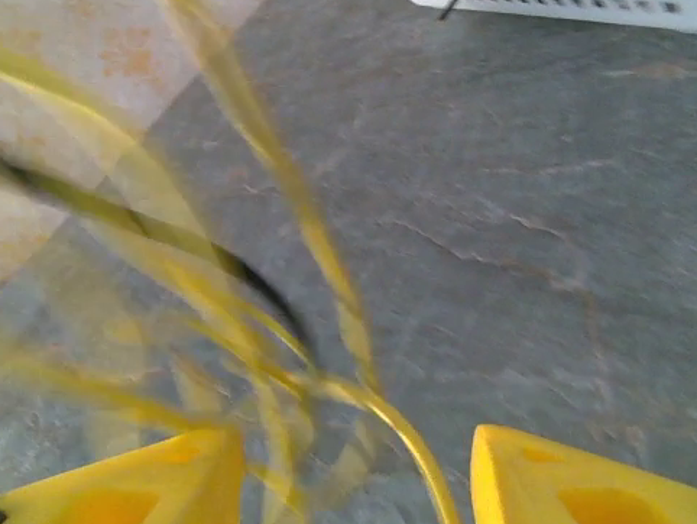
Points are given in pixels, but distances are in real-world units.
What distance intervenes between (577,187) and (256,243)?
16.5 centimetres

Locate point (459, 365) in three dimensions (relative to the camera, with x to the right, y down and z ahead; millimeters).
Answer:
(39, 36, 200)

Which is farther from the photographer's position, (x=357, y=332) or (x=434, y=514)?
(x=357, y=332)

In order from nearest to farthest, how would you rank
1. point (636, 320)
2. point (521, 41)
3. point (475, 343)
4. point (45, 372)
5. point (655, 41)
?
1. point (636, 320)
2. point (475, 343)
3. point (655, 41)
4. point (521, 41)
5. point (45, 372)

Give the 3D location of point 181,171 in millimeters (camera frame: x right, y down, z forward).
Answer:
(-118, -64, 399)

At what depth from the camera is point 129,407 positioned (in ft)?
0.938

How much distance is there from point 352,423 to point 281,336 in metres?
0.060

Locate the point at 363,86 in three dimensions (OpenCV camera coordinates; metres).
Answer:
(0.009, -0.105, 0.333)

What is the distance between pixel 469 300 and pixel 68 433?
0.226 metres

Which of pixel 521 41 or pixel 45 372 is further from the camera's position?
pixel 45 372

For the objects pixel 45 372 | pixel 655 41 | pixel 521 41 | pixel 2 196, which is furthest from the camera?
pixel 2 196

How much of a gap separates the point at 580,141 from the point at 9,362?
0.375 meters

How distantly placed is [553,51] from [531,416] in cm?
17.4

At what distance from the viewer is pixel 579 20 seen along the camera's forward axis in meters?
0.262

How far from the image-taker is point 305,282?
0.266 metres

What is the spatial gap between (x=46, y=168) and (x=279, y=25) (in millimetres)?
260

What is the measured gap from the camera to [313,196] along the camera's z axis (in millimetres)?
300

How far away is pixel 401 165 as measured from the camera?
27.5 centimetres

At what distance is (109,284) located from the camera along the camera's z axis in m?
0.366

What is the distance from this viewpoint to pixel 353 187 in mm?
285

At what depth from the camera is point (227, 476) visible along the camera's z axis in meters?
0.085

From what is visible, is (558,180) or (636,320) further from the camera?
(558,180)

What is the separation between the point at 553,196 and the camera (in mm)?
216
